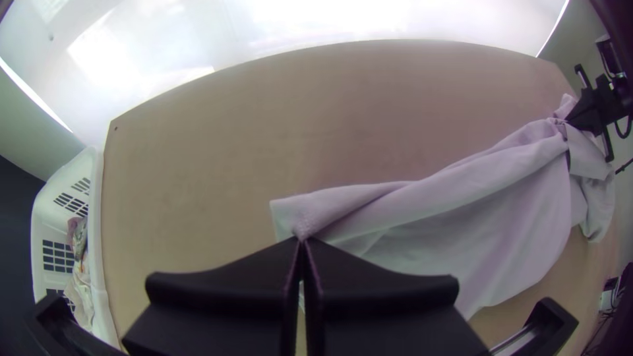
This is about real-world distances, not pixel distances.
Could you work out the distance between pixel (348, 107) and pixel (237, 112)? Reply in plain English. The straight-line distance between pixel (348, 107) and pixel (237, 112) is 126 mm.
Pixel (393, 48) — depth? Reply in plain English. Measured from the camera, pixel (393, 48) is 270 mm away.
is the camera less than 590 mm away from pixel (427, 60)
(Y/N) Y.
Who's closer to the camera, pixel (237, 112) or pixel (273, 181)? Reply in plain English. Of pixel (237, 112) and pixel (273, 181), the one in front from the camera's view is pixel (273, 181).
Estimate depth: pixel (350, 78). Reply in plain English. Pixel (350, 78) appears at a camera distance of 251 mm.
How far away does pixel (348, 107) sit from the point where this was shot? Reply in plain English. From the lens, pixel (348, 107) is about 237 mm away.
